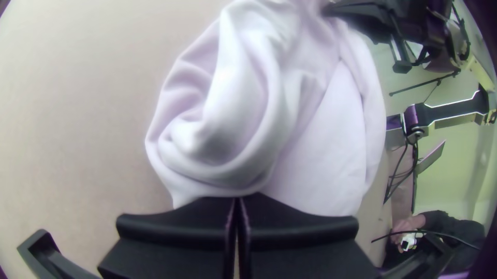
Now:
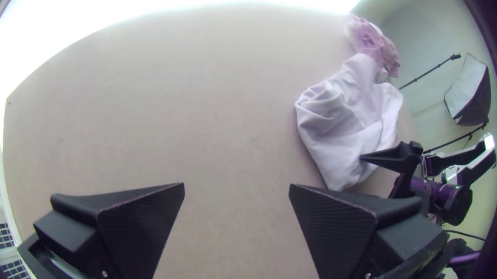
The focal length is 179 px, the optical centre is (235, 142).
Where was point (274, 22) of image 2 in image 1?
out of view
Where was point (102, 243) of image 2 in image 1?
on the gripper
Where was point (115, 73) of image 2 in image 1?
out of view
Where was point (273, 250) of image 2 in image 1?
out of view
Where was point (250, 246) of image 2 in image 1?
out of view
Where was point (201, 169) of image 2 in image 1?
out of view
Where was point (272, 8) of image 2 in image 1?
out of view
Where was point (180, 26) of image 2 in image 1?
out of view
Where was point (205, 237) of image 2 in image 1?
out of view
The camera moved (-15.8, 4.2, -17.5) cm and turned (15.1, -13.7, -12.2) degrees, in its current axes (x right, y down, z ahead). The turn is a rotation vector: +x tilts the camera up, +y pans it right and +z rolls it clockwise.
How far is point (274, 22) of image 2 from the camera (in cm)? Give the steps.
Same point in image 1: out of view, so can't triangulate
Depth by eye ~ 32.5 cm
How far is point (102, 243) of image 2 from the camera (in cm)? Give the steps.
Same point in image 1: it moves with the camera, so can't triangulate
Depth by eye ~ 3.8 cm
